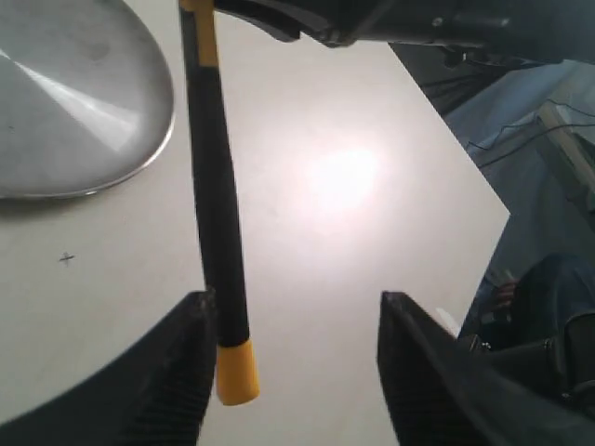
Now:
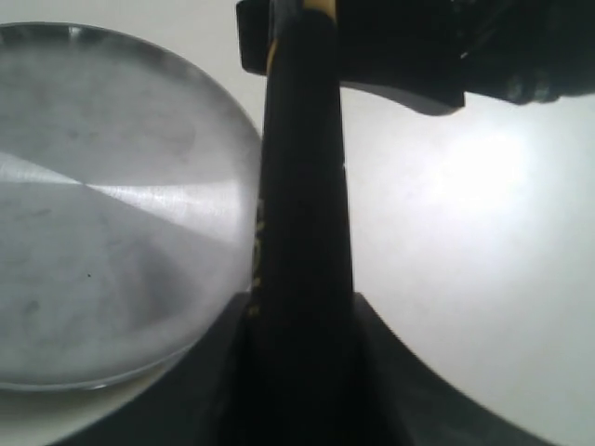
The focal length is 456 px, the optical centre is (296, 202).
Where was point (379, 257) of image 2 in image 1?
[247, 177]
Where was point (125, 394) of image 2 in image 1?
[35, 218]
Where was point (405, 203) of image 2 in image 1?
[272, 146]
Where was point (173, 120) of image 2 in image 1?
[91, 32]
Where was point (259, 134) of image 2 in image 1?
[164, 62]
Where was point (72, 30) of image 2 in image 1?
out of view
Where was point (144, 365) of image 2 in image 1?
[55, 197]
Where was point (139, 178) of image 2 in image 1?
[58, 69]
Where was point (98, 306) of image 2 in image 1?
[16, 151]
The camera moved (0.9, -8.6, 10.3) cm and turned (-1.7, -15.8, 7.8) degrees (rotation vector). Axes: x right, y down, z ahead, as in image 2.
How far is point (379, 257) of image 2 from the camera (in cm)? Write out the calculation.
Same point in image 1: (247, 177)
Lens distortion: small
With the camera's turn undone = (247, 177) rotated by (1.7, 15.8, -7.8) degrees = (369, 161)
Disparity in y = 161 - 257 = -96 px
Pixels from centre = 161 - 202 = -41 px
Depth = (focal length × move down - pixels from centre × move ahead) / disparity = (456 × (-8.6) - (-41) × 10.3) / (-96) = (-3921.6 - (-422.3)) / (-96) = -3499.3 / (-96) = 36.5 cm
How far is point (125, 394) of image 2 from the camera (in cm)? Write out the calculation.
Same point in image 1: (35, 218)
Lens distortion: small
With the camera's turn undone = (35, 218) rotated by (1.7, 15.8, -7.8) degrees = (185, 227)
Disparity in y = 227 - 394 = -167 px
Pixels from centre = 227 - 202 = 25 px
Depth = (focal length × move down - pixels from centre × move ahead) / disparity = (456 × (-8.6) - 25 × 10.3) / (-167) = (-3921.6 - 257.5) / (-167) = -4179.1 / (-167) = 25.0 cm
